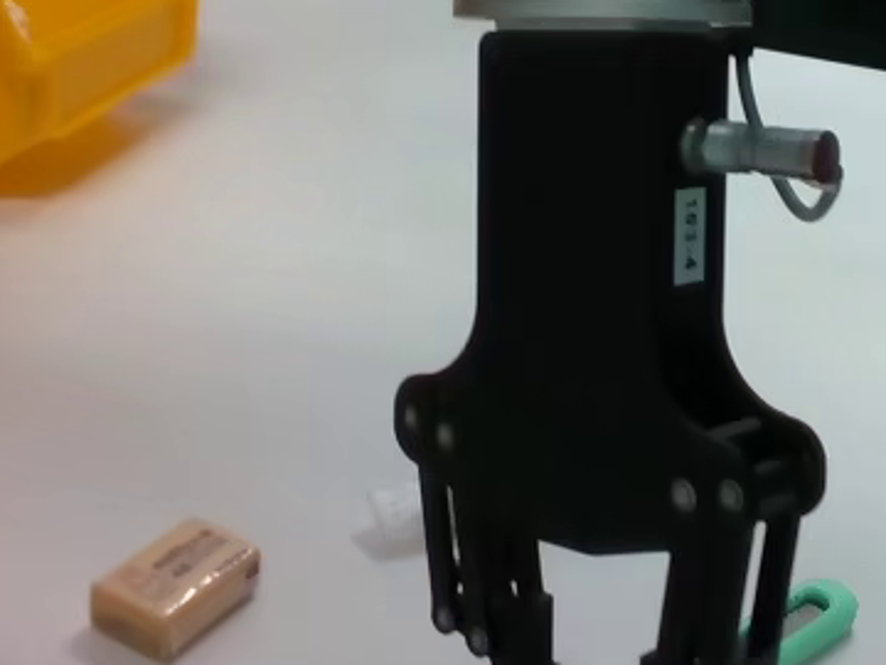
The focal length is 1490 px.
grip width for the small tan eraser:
23 mm
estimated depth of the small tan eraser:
332 mm
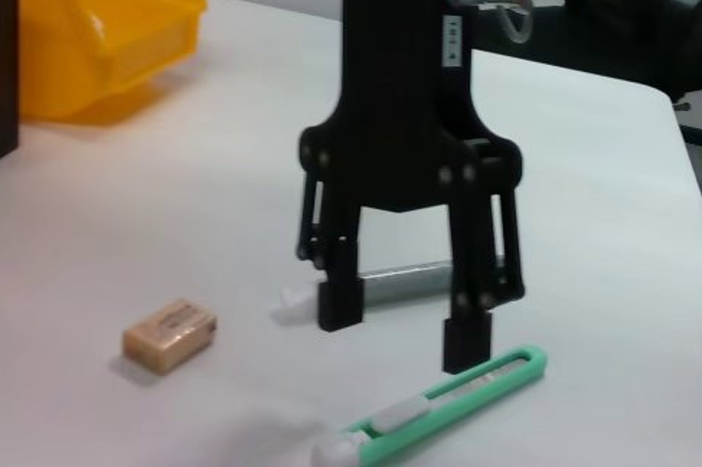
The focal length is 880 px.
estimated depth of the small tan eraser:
354 mm
